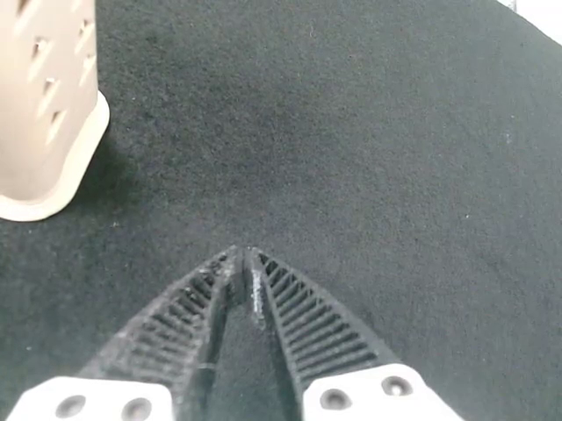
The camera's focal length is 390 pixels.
**Can you see whether the point at <383, 53> or the point at <262, 182> is farther from the camera? Reply in plain English.**
Of the point at <383, 53> and the point at <262, 182>, the one sitting further away is the point at <383, 53>.

**What is the direct line distance between the point at <262, 182> and the point at <363, 95>? Reply in plain English.**
The distance from the point at <262, 182> to the point at <363, 95> is 11.3 centimeters.

**how far between the point at <87, 180> and the point at <310, 304>
Reply in plain English.**
From the point at <87, 180> to the point at <310, 304> it is 15.2 centimeters.

**From the point at <430, 291>, how far is the point at <538, 310>? Reply in plain English.**
As the crow flies, the point at <430, 291> to the point at <538, 310> is 8.6 centimeters.

**What's the z-distance of the point at <538, 310> from the camera? Reply in plain English.**
In this image, the depth of the point at <538, 310> is roughly 26.9 centimeters.

**What's the depth of the point at <430, 291> in this frame? Reply in plain English.**
The camera is separated from the point at <430, 291> by 24.6 centimeters.

**What is the depth value of the point at <363, 95>? Reply in plain English.**
The range from the camera to the point at <363, 95> is 29.3 centimeters.

**Say the depth of the point at <87, 180>. Reply in plain English.**
The distance between the lens and the point at <87, 180> is 20.4 centimeters.

